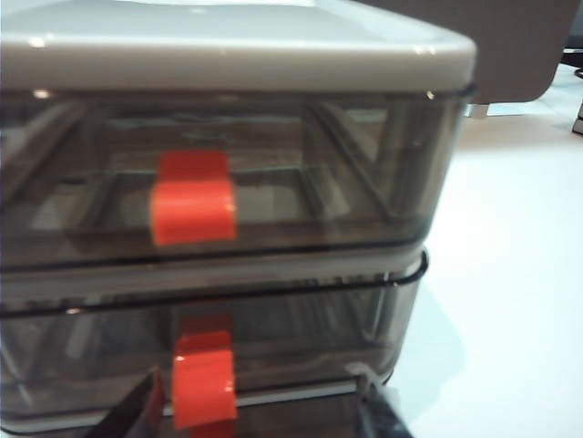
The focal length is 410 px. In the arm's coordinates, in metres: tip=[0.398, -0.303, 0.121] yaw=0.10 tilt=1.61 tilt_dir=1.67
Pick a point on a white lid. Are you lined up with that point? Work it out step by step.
White lid: at (82, 45)
Spot straight below the gripper: below the picture
Offset right in the picture: about -0.038 m
Offset up in the picture: about 0.023 m
Picture right, in the arm's axes = (cos(yaw), sin(yaw)) = (cos(0.10), sin(0.10)) = (0.995, 0.100)
Picture up, in the arm's axes = (-sin(yaw), cos(yaw)) = (-0.100, 0.995)
Move = offset right * picture right + offset up * picture up = -0.038 * (0.995, 0.100) + 0.023 * (-0.100, 0.995) = (-0.040, 0.019) m
Goal = tip + move = (0.398, -0.303) + (-0.040, 0.019) = (0.358, -0.284) m
Length of the move = sqrt((-0.040)^2 + 0.019^2) = 0.044 m
Lined up (within 0.02 m)? 0.044 >= 0.02, so no
